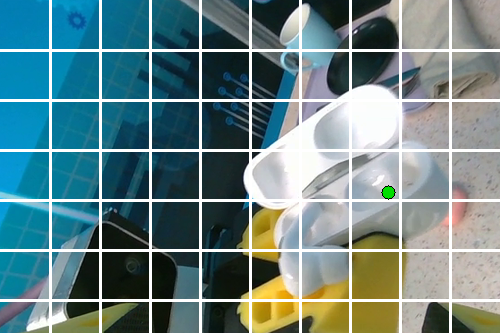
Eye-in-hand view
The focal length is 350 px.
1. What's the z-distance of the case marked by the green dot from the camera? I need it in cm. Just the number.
10.7
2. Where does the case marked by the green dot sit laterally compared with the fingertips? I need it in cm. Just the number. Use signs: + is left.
-3.1
